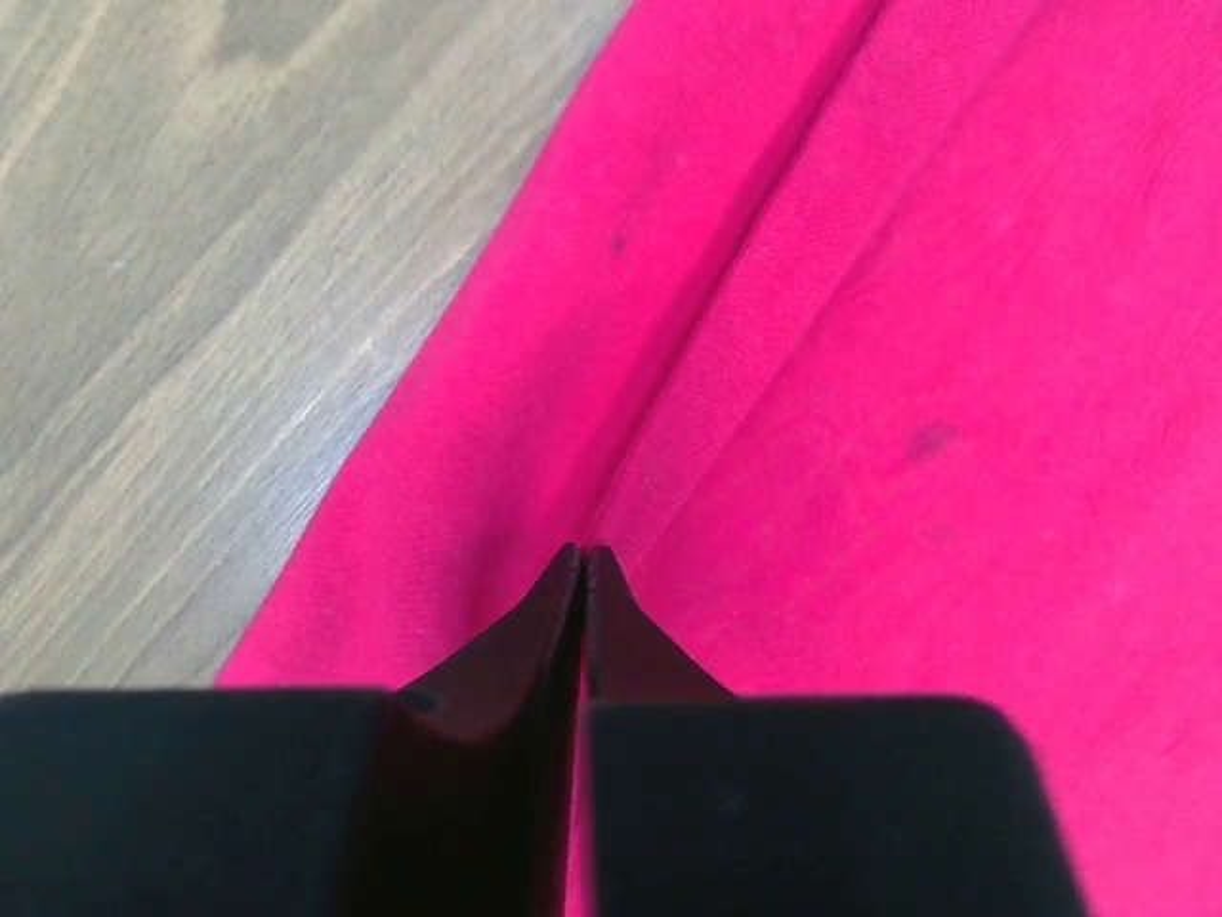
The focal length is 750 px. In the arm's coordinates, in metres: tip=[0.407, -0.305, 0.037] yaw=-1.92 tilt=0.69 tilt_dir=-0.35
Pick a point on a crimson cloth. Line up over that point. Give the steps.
Crimson cloth: at (833, 325)
Where the gripper would land: (586, 543)
Offset right in the image ≈ 0.051 m
Offset up in the image ≈ 0.046 m
Image right, in the arm's axes = (cos(yaw), sin(yaw)) = (cos(-1.92), sin(-1.92)) = (-0.342, -0.940)
Image up, in the arm's axes = (-sin(yaw), cos(yaw)) = (0.940, -0.342)
Move = offset right · image right + offset up · image up = 0.051 · (-0.342, -0.940) + 0.046 · (0.940, -0.342) = (0.026, -0.064) m
Goal = tip + move = (0.407, -0.305) + (0.026, -0.064) = (0.433, -0.369) m
Length of the move = √(0.026² + (-0.064)²) = 0.069 m
Lined up already (within 0.02 m)? 0.069 ≥ 0.02, so no
